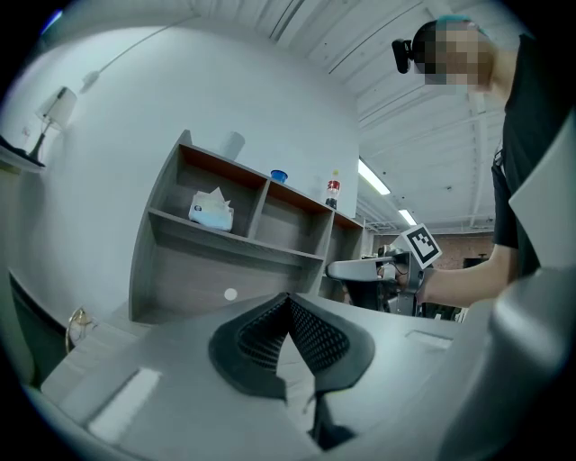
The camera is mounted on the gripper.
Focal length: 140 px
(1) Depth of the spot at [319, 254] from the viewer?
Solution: 566 millimeters
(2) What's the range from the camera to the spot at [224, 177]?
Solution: 481 millimeters
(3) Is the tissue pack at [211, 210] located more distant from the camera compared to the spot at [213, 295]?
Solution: no
